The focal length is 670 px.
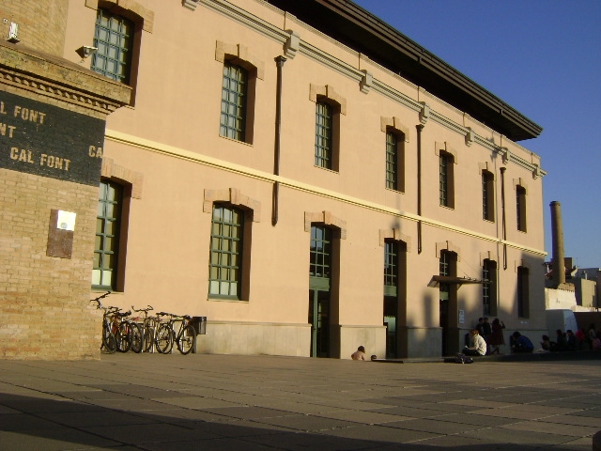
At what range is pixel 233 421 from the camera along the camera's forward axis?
5.65 m

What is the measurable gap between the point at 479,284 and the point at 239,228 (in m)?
14.3

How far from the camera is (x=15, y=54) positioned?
35.0 ft

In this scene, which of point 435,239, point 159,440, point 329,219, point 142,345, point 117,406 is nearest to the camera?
point 159,440

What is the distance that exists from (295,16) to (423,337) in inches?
483

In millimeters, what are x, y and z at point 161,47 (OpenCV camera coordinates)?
(-3439, -4418, 16547)

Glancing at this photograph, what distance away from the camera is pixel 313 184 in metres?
20.3

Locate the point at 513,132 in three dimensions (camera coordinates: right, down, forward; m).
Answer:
(11.03, -4.85, 34.56)

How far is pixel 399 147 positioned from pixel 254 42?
26.3ft

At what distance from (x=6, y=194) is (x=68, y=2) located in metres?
5.67

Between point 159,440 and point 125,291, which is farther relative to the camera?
point 125,291

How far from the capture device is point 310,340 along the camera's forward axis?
64.6 feet

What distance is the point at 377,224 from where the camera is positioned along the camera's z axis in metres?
23.0

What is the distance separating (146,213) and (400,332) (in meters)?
11.8

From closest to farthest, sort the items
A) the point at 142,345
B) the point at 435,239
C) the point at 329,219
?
1. the point at 142,345
2. the point at 329,219
3. the point at 435,239

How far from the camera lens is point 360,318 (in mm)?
21844

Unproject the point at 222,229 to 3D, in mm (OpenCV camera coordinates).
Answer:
(-2088, 113, 17750)

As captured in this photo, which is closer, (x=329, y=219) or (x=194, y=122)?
(x=194, y=122)

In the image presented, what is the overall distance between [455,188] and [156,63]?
15.3 meters

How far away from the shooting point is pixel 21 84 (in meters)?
10.9

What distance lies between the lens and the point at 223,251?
1772 cm

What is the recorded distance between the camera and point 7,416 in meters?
5.11
